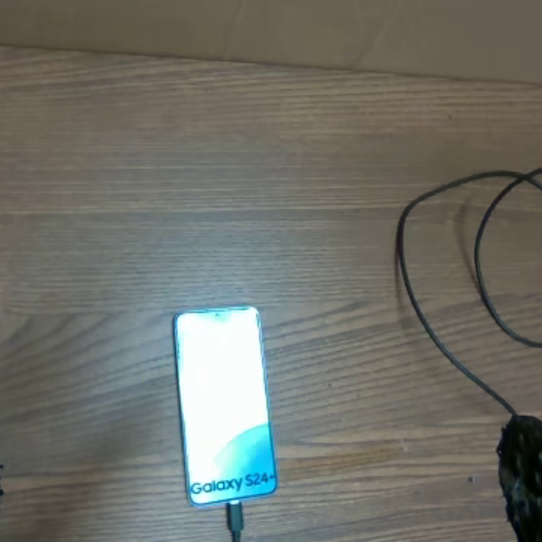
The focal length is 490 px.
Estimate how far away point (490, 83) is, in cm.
57.7
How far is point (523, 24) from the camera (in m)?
0.49
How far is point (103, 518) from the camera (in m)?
0.38
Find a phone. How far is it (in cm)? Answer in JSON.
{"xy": [220, 359], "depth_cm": 42.1}
